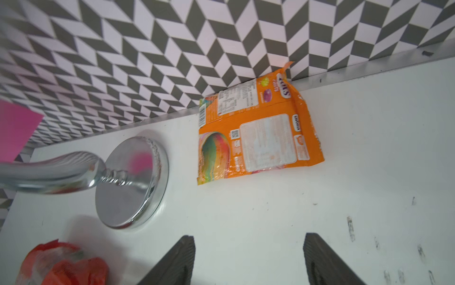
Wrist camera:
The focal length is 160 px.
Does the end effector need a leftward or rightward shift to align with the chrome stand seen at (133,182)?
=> Left
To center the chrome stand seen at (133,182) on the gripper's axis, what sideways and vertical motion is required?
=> 0.176 m left / 0.081 m down
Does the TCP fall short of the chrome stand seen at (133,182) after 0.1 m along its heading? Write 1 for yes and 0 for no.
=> 1
